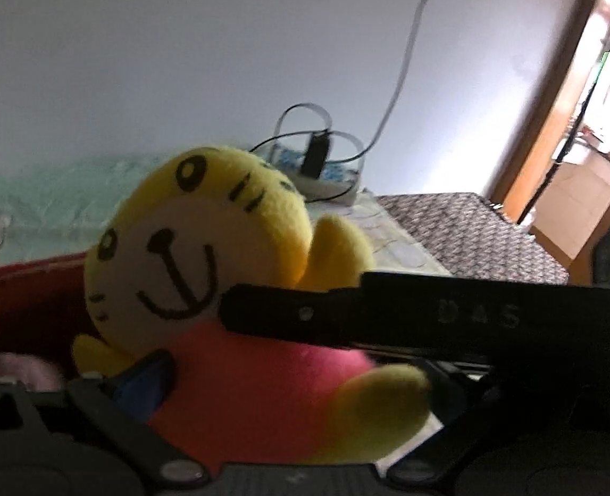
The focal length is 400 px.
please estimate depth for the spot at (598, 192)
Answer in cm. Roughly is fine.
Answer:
205 cm
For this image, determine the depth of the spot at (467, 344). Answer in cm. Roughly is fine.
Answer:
9 cm
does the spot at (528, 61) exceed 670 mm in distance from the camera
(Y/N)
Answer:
Y
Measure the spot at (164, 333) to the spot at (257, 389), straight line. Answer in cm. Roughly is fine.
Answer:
5 cm
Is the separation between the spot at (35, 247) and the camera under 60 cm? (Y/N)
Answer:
Y
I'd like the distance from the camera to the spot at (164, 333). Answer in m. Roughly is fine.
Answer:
0.15 m
